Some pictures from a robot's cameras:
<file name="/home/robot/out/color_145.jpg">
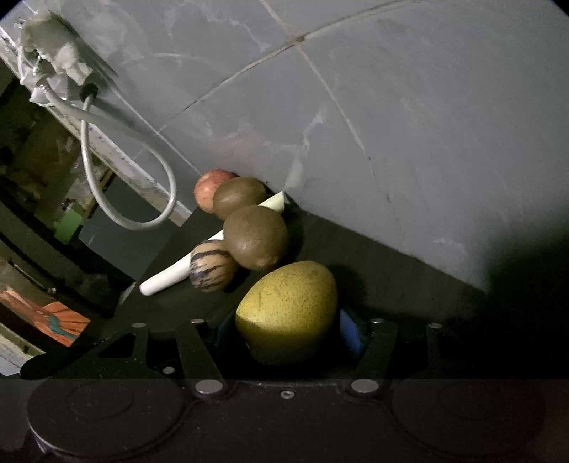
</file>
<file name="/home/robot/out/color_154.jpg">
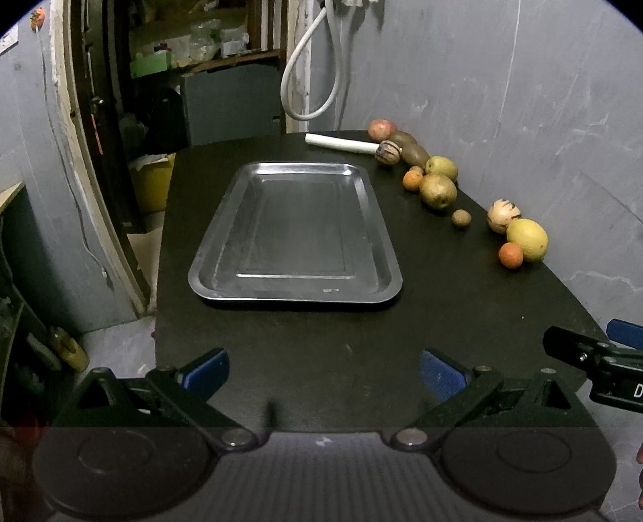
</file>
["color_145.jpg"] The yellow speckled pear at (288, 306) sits 11.9 centimetres from the camera.
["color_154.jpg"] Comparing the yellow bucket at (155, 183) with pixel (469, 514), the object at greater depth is the yellow bucket at (155, 183).
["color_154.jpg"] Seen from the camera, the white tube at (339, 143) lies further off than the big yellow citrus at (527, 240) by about 23.4 centimetres.
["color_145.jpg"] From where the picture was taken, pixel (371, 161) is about 11.8 centimetres away.
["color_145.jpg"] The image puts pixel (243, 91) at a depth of 14.0 centimetres.
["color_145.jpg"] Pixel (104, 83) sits 42.3 centimetres from the camera.
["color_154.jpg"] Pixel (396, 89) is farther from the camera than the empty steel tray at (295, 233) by 20.7 centimetres.
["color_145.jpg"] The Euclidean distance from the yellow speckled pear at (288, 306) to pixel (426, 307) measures 8.3 centimetres.
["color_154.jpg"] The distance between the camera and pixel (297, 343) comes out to 24.6 centimetres.
